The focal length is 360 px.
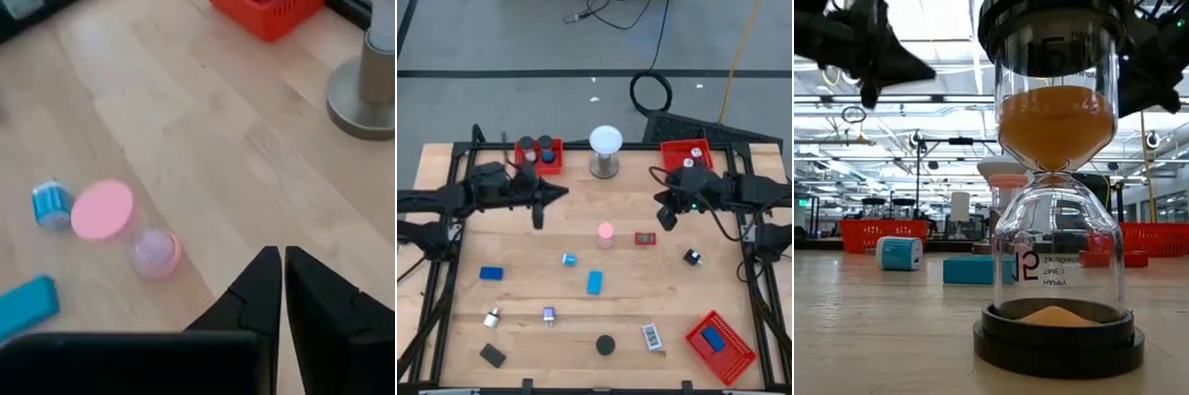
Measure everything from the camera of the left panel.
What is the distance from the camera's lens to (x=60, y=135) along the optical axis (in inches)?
17.11

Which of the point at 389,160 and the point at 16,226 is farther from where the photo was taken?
the point at 16,226

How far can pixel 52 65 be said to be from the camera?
503mm

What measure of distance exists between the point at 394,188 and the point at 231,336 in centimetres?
30.5

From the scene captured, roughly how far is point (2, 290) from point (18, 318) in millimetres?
51

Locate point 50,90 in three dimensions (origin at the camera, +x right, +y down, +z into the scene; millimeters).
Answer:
(-185, -136, 480)

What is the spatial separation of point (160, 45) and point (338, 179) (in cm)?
29.1

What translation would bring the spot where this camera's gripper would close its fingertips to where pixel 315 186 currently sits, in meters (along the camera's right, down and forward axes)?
(0.082, -0.028, 0.205)

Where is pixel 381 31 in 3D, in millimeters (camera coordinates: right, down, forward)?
(139, -126, 251)

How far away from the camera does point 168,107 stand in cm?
40.8

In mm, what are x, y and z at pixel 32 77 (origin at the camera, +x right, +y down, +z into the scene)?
(-216, -159, 503)

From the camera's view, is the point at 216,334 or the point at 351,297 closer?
the point at 216,334

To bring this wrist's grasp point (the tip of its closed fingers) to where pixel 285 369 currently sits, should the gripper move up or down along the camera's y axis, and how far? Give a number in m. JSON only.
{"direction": "down", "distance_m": 0.107}

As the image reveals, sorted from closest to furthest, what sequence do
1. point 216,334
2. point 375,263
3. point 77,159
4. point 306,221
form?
point 216,334 < point 375,263 < point 306,221 < point 77,159

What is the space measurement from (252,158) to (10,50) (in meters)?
0.41

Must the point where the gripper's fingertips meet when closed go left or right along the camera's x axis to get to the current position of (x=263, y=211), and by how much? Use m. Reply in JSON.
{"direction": "right", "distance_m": 0.035}

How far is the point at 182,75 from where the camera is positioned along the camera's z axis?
0.43 meters

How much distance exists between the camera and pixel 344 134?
1.074 ft

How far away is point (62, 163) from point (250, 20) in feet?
0.88

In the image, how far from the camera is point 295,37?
404 mm

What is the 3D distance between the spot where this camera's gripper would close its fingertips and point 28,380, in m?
0.08

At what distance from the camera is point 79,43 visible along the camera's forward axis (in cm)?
51.0

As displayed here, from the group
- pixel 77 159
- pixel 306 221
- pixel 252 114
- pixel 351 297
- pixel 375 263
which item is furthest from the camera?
pixel 77 159

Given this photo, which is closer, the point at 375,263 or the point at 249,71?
the point at 375,263

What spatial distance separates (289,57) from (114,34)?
9.70 inches

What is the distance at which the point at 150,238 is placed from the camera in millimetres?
298

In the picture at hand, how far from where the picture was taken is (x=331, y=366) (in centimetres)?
6.1
